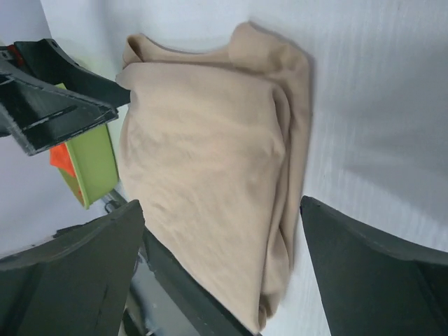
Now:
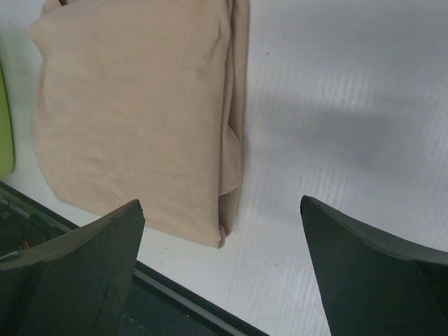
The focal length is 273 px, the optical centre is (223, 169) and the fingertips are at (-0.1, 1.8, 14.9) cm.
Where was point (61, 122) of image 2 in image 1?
[137, 167]
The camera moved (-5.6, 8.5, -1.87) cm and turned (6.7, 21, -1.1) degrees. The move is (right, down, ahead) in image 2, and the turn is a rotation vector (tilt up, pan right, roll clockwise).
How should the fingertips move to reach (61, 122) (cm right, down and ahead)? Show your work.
In image 1: (137, 167)
Lens distortion: small
With the camera's turn undone = (137, 167) rotated by (-6.7, -21, 1.1) degrees = (4, 199)
Shift in y = 199 - 122 = 77 px
Pixels from centre = 199 - 169 = 30 px
Depth = (focal length * move down - pixels from centre * move ahead) / shift = (273 * 8.5 - 30 * (-1.87)) / 77 = (2320.5 - (-56.1)) / 77 = 2376.6 / 77 = 30.9 cm
Right of the camera = (x - centre x) * depth / focal length = (61 - 223) * 30.9 / 273 = -18.3 cm
Down from the camera = (y - centre y) * depth / focal length = (122 - 169) * 30.9 / 273 = -5.3 cm
Offset = (right, down, depth) - fingertips = (-18.3, -5.3, 30.9) - (-0.1, 1.8, 14.9) = (-18.2, -7.1, 16.0) cm
Is that point where the fingertips would close? no
